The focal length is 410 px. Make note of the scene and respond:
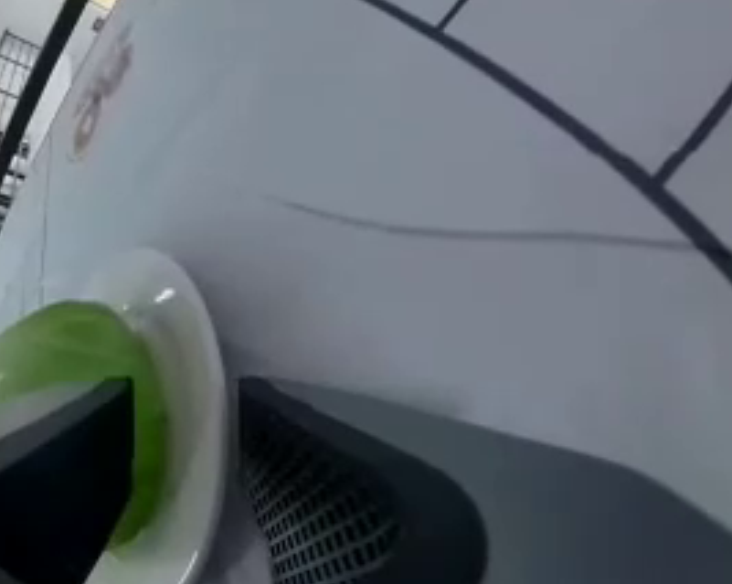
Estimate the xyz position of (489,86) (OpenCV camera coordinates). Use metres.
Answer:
(0.033, -0.047, 0.098)

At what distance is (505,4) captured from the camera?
0.096 m

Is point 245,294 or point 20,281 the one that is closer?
point 245,294

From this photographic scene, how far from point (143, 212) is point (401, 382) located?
6.13 inches

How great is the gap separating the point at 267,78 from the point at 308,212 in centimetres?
6.5

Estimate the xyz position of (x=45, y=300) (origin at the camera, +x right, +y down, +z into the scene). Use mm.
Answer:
(-234, 20, 255)

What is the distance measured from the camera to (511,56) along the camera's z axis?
9.5 cm

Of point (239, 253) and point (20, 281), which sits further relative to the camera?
point (20, 281)

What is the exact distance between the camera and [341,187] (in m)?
0.120

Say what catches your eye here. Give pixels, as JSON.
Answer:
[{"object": "plate", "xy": [196, 379]}]

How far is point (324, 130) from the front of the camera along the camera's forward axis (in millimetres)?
126

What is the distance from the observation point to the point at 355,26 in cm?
12.3

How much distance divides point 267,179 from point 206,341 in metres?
0.059

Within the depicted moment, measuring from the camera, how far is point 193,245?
0.515 feet

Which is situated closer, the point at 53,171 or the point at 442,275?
the point at 442,275

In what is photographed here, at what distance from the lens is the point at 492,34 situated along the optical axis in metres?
0.098

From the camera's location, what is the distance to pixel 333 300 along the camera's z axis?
0.383 ft

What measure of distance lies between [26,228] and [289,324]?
39.8 centimetres
